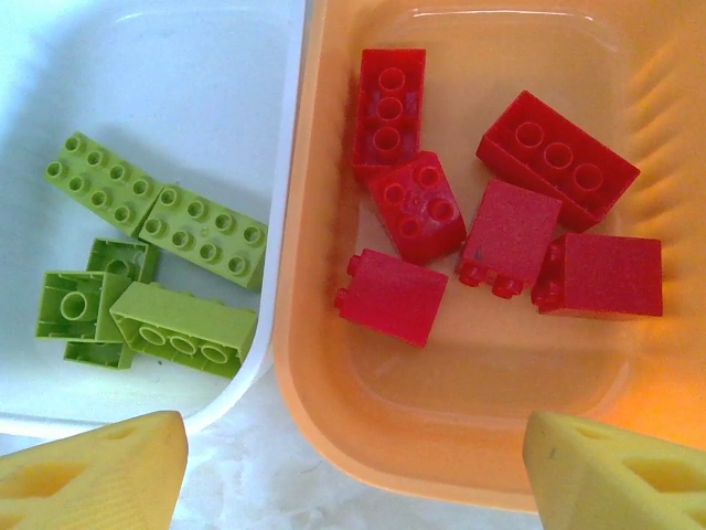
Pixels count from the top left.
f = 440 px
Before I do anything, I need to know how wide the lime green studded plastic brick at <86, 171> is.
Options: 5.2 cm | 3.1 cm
3.1 cm
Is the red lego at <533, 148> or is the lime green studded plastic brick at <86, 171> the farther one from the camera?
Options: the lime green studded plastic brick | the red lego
the lime green studded plastic brick
